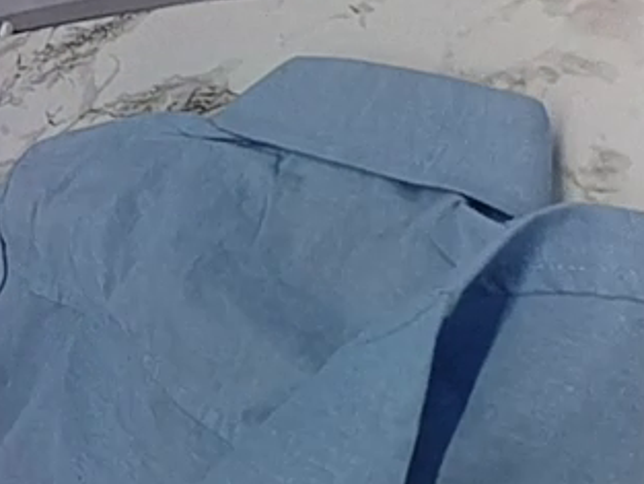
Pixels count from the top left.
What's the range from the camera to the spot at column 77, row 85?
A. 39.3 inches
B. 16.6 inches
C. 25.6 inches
B
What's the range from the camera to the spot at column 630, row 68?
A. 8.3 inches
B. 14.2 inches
A
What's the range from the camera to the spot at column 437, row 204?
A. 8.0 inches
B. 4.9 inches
A
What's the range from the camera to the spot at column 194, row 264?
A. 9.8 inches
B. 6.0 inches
A
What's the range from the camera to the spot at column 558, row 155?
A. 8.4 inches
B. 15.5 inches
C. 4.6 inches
A
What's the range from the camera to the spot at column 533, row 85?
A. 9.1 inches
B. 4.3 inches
A
